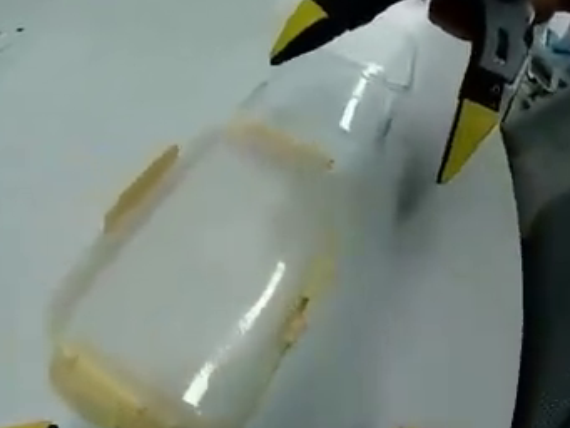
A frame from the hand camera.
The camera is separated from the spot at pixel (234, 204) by 209 mm.
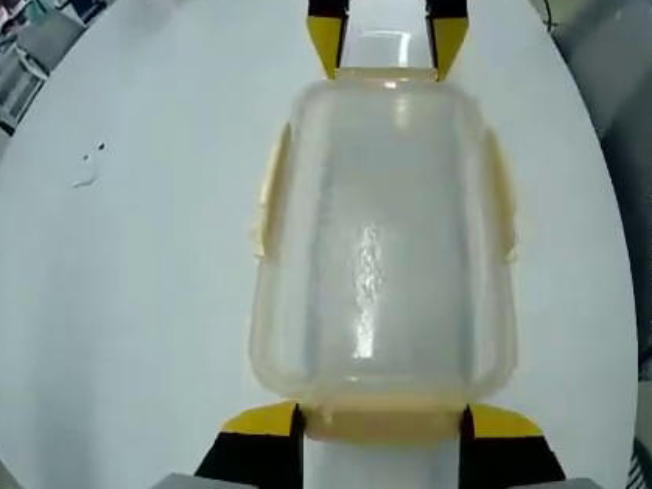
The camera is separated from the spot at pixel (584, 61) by 273 mm.
